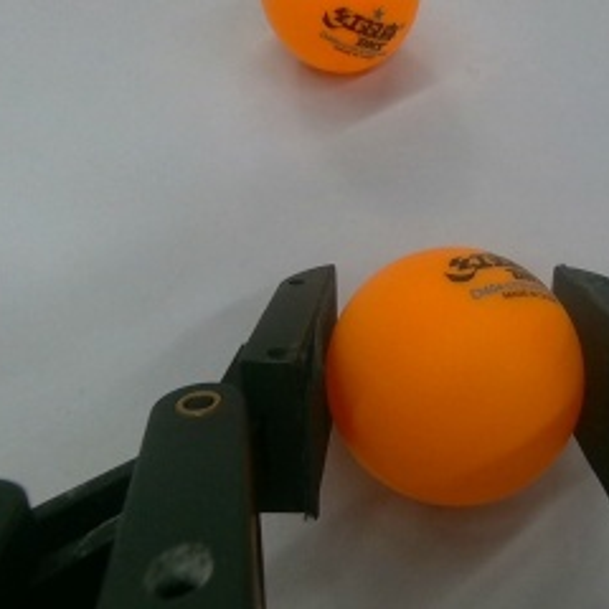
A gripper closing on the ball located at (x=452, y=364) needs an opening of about 0.033 metres.
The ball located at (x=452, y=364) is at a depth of 0.064 metres.
